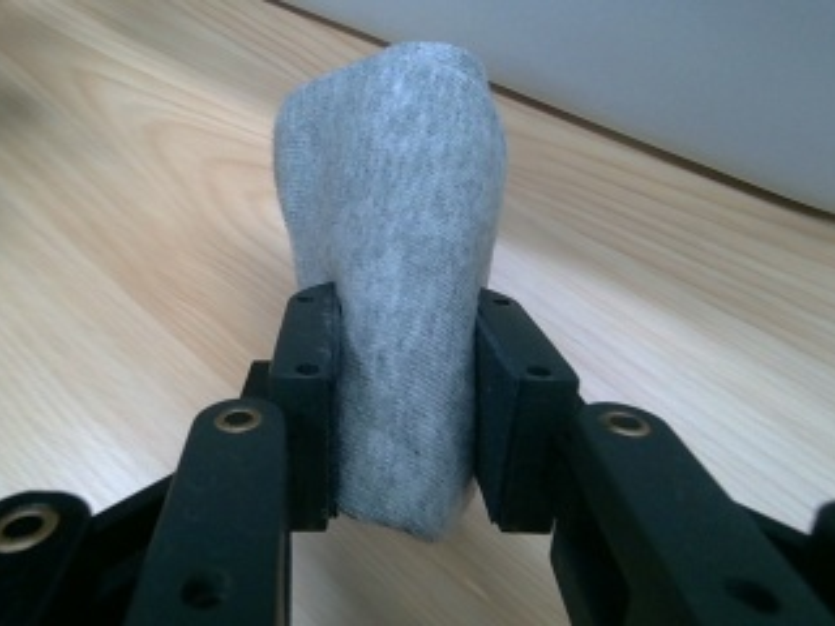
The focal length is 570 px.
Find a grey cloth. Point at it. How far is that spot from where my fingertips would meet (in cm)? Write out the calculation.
Where the fingertips would meet: at (396, 345), depth ≈ 11.2 cm
Grey cloth: at (387, 129), depth ≈ 8.2 cm
Forward = object depth - fingertip depth = 8.2 - 11.2 = -3.0 cm
Right of the fingertips ≈ -0.4 cm
Down from the fingertips ≈ -3.3 cm
Straight-line distance = √(forward² + right² + down²) = √((-3.0)² + (-0.4)² + (-3.3)²) = 4.5 cm
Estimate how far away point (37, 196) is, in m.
0.183
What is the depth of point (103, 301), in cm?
16.1
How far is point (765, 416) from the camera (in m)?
0.124
